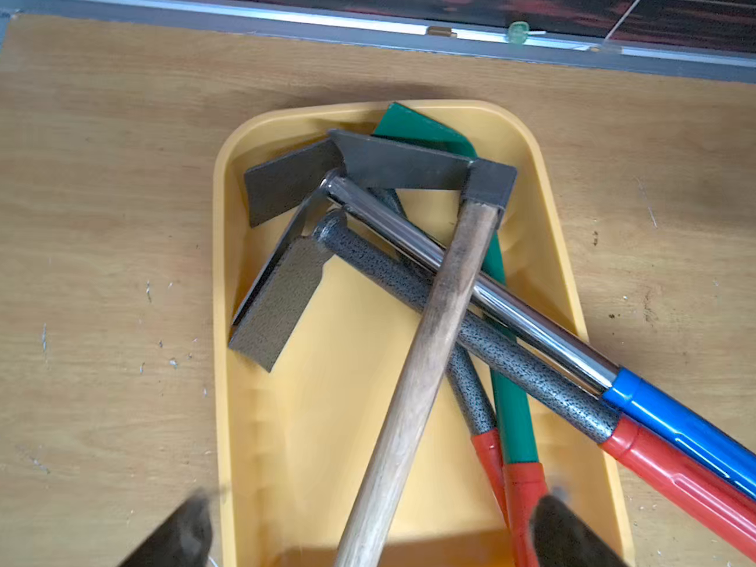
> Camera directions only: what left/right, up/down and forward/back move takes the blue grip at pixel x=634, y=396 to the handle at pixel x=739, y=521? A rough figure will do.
2 in to the right / 2 in down / 1 in back
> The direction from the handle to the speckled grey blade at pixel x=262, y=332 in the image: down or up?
up
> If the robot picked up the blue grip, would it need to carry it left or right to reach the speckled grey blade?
left
